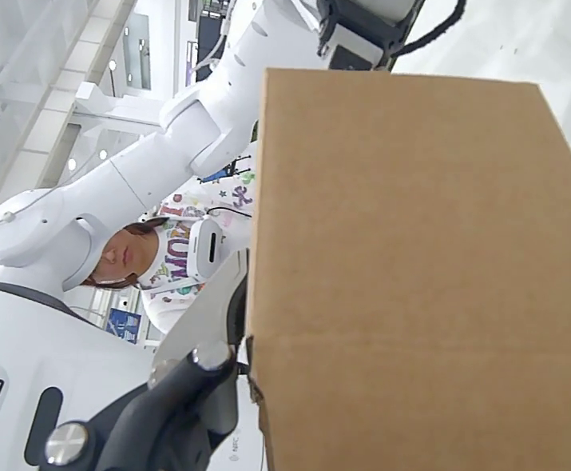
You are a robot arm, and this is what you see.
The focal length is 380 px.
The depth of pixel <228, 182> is 105.2 centimetres.
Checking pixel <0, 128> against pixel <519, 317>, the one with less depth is pixel <519, 317>.
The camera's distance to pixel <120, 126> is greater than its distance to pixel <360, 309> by 579.1 centimetres.
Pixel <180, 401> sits 7.2 centimetres from the camera.
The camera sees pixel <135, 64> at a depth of 635.5 centimetres.
